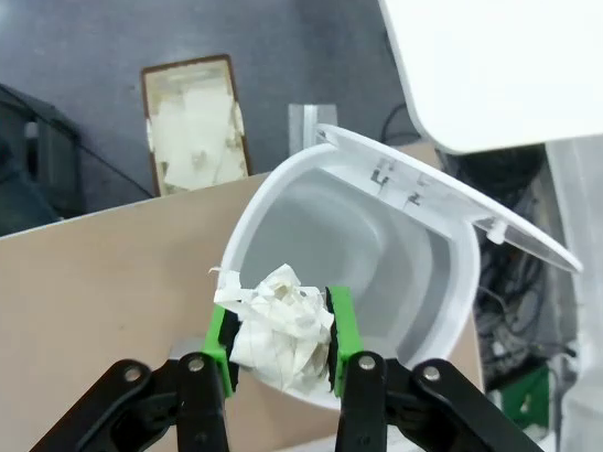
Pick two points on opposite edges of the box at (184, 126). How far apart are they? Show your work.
True size ≈ 25.5 cm
Endpoints: (147, 133), (241, 116)
Size in pixels = √((241 - 147)² + (133 - 116)²) = 96 px
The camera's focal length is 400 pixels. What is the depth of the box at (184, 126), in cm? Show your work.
Depth = focal length · true size / size in pixels = 400 · 25.5 / 96 = 106.2 cm
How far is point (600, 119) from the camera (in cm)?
40.5
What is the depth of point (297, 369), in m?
0.114
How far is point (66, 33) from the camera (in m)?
1.176
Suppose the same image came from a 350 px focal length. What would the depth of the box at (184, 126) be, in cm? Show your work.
Depth = focal length · true size / size in pixels = 350 · 25.5 / 96 = 93.0 cm
